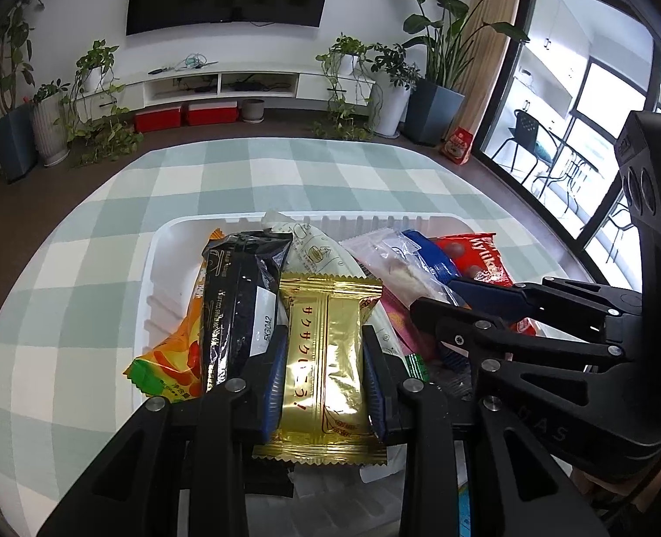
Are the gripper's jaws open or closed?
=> Partly open, around a packet
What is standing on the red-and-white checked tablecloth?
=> The checks are pale green and white; a plastic tray of packets is on it
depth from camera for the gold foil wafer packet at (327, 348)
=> 0.099 meters.
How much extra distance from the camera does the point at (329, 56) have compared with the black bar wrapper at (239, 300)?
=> 1.241 meters.
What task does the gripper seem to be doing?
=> It seems to be picking up or placing a snack packet at a tray of assorted packets.
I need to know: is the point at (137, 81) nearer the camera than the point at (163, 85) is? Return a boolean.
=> True
